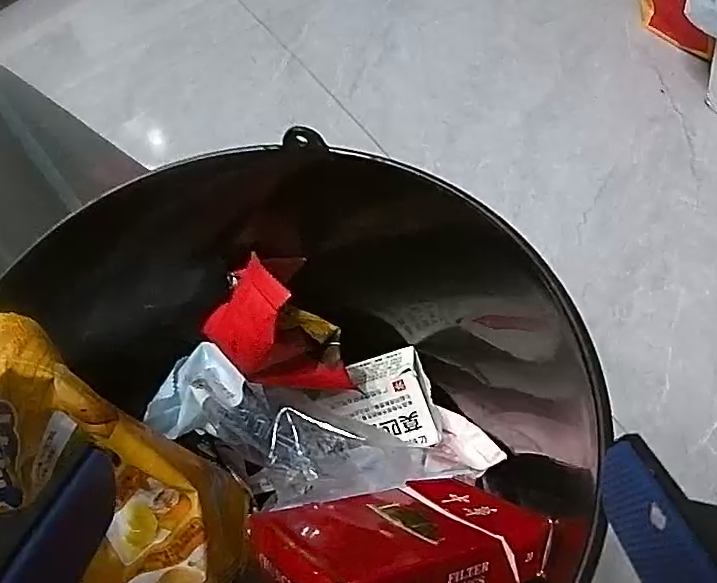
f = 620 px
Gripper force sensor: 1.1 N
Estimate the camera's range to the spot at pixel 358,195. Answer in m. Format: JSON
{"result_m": 0.225}

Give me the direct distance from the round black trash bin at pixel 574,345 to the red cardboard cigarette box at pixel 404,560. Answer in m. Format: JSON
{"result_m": 0.079}

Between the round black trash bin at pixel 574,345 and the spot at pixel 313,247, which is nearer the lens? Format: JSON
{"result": "round black trash bin at pixel 574,345"}

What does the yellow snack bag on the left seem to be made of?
Plastic

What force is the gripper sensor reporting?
1.1 N

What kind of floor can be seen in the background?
It is a smooth, light grey tiled floor with a marble-like look.

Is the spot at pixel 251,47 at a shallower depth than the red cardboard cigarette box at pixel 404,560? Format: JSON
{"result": false}

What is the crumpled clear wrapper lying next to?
It is lying next to a white box with dark printed characters.

